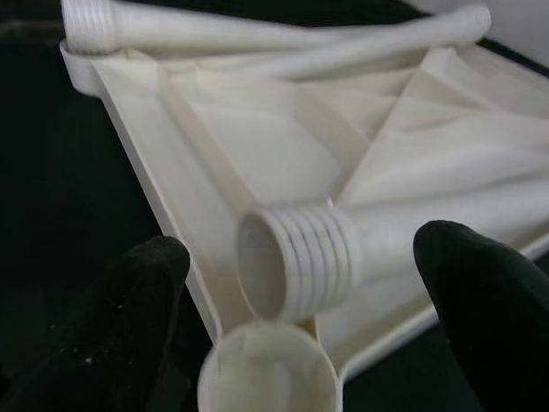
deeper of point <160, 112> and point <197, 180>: point <160, 112>
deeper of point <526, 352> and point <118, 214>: point <118, 214>
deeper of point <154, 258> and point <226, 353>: point <226, 353>
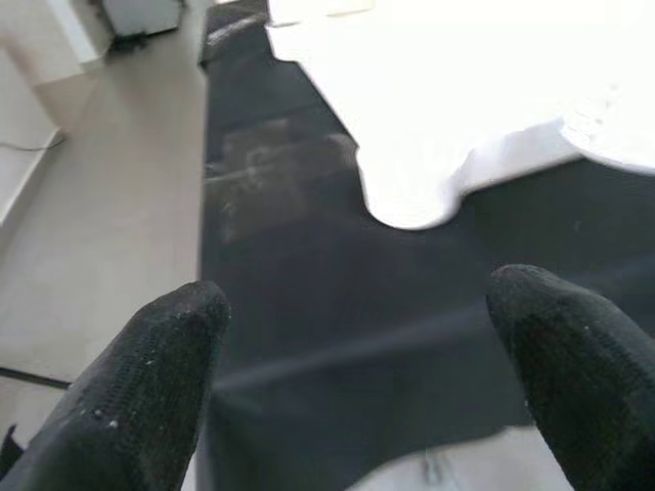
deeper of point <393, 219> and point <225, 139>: point <225, 139>
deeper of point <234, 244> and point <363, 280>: point <234, 244>
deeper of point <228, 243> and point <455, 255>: point <228, 243>
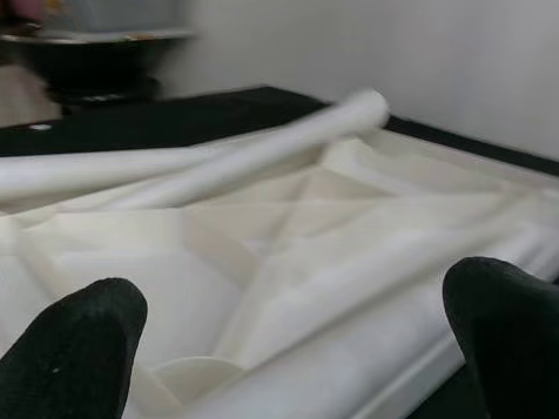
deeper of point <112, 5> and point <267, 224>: point <112, 5>
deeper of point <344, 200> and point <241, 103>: point <241, 103>
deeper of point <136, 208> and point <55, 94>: point <55, 94>
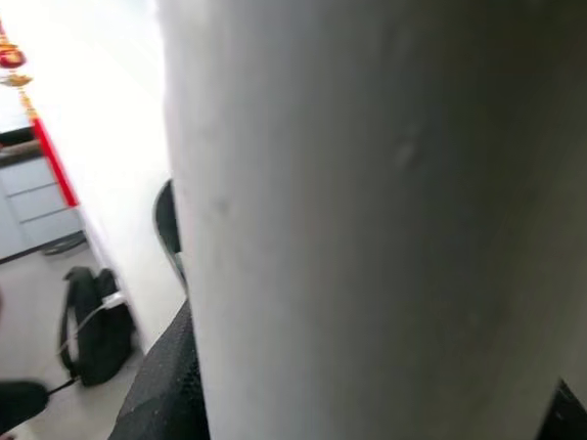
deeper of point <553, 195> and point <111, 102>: point <111, 102>
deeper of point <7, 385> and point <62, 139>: point <62, 139>
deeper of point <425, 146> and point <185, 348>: point <185, 348>
